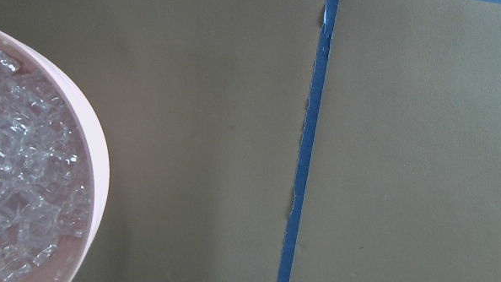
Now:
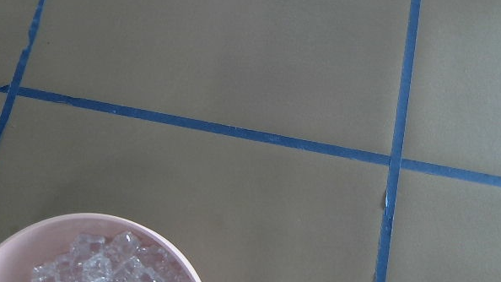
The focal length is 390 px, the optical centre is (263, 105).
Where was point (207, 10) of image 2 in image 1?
out of view
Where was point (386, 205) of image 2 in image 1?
[325, 22]
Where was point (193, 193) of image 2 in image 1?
[90, 14]
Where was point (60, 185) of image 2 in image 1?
out of view
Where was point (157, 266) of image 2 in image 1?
[40, 90]
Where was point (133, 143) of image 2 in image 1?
out of view
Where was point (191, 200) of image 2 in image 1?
[87, 22]
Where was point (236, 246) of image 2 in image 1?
[146, 74]
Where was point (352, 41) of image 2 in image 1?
out of view
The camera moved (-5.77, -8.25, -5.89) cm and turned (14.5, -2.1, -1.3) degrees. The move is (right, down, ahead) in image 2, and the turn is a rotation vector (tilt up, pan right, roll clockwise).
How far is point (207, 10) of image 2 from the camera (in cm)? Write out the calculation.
Match in image 1: out of view, so can't triangulate
Depth ≈ 42.8 cm
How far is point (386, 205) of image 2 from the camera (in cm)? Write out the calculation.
Match in image 1: (325, 22)
Lens distortion: small
Corrected for the turn = (325, 22) rotated by (-14.5, 2.1, 1.3) degrees = (339, 123)
Parallax in y = 123 - 205 = -82 px
Pixels from centre = 123 - 105 = 18 px
Depth = (focal length · move down - pixels from centre · move ahead) / parallax = (390 · (-8.25) - 18 · (-5.89)) / (-82) = (-3217.5 - (-106.02)) / (-82) = -3111.48 / (-82) = 37.9 cm
